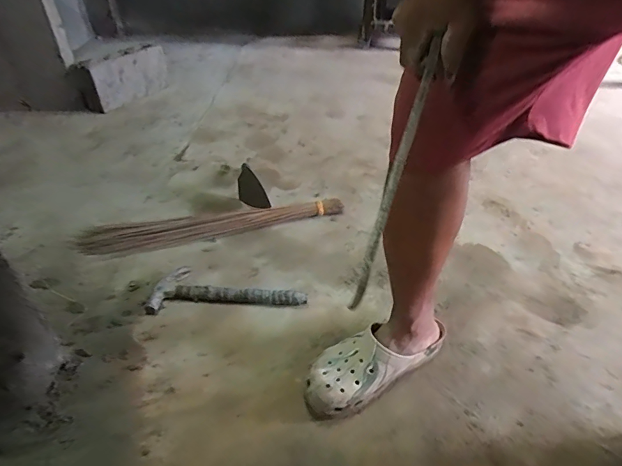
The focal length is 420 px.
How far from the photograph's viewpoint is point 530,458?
2.114 feet

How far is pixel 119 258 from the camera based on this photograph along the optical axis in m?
1.067

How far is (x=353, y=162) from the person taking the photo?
148.5cm

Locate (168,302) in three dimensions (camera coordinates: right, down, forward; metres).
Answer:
(-0.315, 0.153, 0.925)

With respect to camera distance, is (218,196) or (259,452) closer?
(259,452)

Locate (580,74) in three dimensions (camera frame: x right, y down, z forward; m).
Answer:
(0.345, -0.203, 0.536)

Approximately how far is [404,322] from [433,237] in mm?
178

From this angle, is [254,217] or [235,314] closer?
[235,314]

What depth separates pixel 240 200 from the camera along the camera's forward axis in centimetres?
127.7

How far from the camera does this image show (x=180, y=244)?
1088 millimetres

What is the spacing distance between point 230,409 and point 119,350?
0.889 feet

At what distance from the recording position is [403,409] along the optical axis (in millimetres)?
705

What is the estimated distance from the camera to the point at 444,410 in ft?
2.300

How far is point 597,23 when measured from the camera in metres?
0.416

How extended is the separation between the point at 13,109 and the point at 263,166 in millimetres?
1122

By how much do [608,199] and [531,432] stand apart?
0.815m

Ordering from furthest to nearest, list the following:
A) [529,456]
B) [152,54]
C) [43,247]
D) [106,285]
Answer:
[152,54]
[43,247]
[106,285]
[529,456]

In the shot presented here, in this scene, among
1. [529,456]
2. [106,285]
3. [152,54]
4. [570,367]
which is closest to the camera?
[529,456]

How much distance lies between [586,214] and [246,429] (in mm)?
1054

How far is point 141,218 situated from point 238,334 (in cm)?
54.1

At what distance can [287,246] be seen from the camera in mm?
1086

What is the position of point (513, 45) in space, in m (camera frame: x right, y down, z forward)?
(0.220, -0.204, 0.455)

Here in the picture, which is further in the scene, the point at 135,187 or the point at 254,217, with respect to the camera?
the point at 135,187
